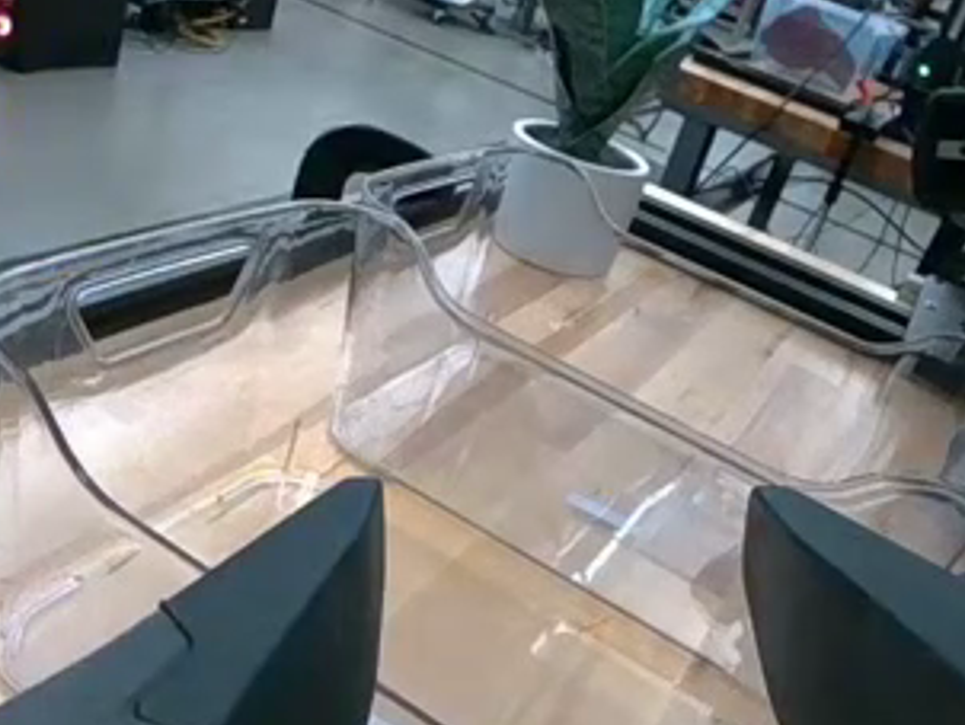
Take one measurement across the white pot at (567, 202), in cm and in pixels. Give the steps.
Actual size ≈ 8.8 cm
Opposite edges: (507, 183), (632, 223)
Apparent size = √((632 − 507)² + (223 − 183)²) = 131 px
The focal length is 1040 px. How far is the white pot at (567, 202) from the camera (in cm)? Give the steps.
Depth = focal length × actual size / apparent size = 1040 × 8.8 / 131 = 69.9 cm
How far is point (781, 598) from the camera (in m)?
0.097
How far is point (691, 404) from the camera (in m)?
0.577
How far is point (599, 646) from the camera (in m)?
0.370
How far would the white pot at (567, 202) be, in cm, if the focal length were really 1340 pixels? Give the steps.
Depth = focal length × actual size / apparent size = 1340 × 8.8 / 131 = 90.0 cm
